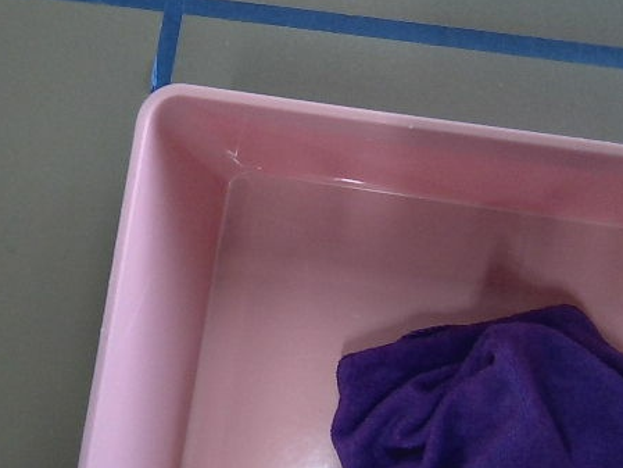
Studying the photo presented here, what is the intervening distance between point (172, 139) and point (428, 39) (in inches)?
5.85

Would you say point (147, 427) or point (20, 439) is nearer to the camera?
point (147, 427)

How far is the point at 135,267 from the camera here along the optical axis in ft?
0.753

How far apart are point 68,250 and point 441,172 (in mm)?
193

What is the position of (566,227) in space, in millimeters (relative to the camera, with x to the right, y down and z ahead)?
(122, -3, 305)

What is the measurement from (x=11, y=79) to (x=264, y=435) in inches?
8.92

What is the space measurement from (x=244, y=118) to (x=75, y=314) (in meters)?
0.157

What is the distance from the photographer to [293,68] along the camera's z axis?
32.8 centimetres

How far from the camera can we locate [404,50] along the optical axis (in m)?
0.324

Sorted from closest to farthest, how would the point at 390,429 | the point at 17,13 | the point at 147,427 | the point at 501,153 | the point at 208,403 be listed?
the point at 501,153 < the point at 147,427 < the point at 390,429 < the point at 208,403 < the point at 17,13

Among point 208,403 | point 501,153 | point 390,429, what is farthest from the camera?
point 208,403

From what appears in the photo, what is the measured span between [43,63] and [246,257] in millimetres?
150

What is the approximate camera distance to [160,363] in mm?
267

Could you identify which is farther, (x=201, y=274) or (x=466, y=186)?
(x=201, y=274)

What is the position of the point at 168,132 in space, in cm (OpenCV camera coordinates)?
(-5.3, -3.7, 23.9)

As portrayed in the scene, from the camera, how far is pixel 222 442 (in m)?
0.312

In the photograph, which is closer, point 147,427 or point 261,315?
point 147,427

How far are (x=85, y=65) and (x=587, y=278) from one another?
10.78 inches

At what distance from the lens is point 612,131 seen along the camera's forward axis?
31.0cm

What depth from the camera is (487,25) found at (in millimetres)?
321

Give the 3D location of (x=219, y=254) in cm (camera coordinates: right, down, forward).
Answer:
(-4.6, 1.0, 32.0)

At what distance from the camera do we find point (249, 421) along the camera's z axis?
1.022ft

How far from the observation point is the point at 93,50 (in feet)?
1.115
